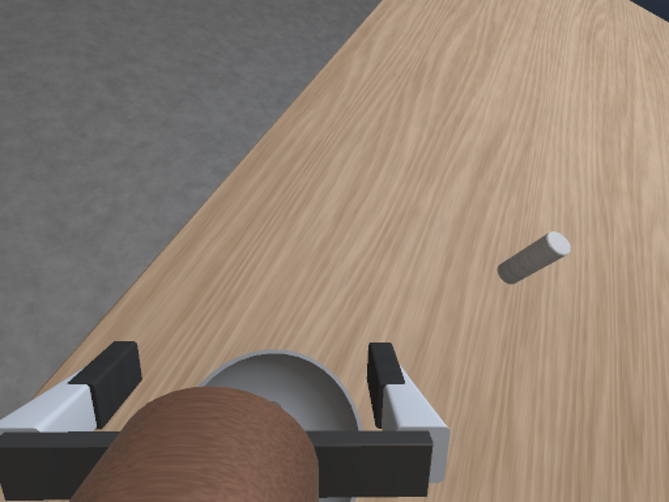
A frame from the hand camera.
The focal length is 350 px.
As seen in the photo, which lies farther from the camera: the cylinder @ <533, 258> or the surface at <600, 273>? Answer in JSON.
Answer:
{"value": "surface at <600, 273>"}
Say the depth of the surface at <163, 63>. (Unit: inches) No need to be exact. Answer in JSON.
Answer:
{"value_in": 67}
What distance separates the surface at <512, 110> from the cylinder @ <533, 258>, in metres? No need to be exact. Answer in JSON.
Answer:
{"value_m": 0.33}
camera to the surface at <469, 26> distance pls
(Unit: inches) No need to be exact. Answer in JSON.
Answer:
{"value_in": 26}
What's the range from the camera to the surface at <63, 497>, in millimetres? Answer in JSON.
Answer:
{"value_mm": 107}
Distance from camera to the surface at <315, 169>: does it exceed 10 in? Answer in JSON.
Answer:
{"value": true}
